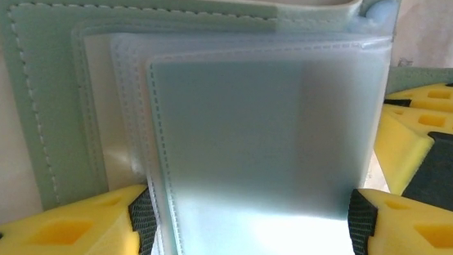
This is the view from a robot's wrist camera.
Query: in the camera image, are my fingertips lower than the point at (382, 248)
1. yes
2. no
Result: 2.
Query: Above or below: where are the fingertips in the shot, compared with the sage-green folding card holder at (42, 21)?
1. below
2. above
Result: 1.
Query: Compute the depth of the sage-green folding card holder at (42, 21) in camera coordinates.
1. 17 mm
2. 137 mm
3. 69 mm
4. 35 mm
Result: 3.
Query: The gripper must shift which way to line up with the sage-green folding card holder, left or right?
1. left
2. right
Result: 1.
